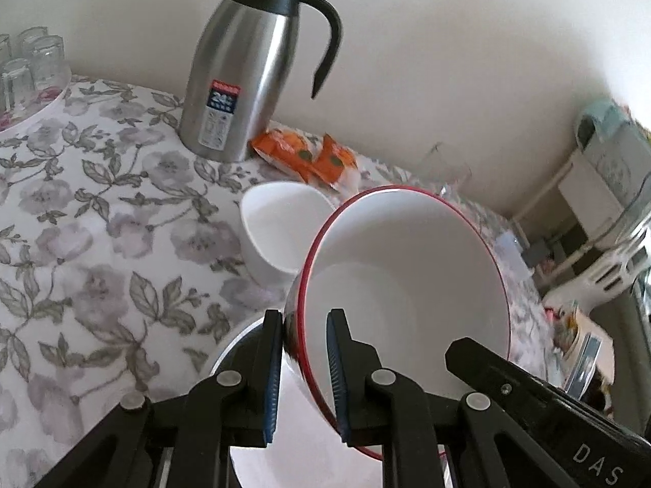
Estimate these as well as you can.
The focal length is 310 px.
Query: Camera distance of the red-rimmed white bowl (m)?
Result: 0.158 m.
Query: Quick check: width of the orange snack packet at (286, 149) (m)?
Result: 0.081 m.
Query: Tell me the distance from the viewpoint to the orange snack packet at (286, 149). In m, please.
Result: 0.418 m.
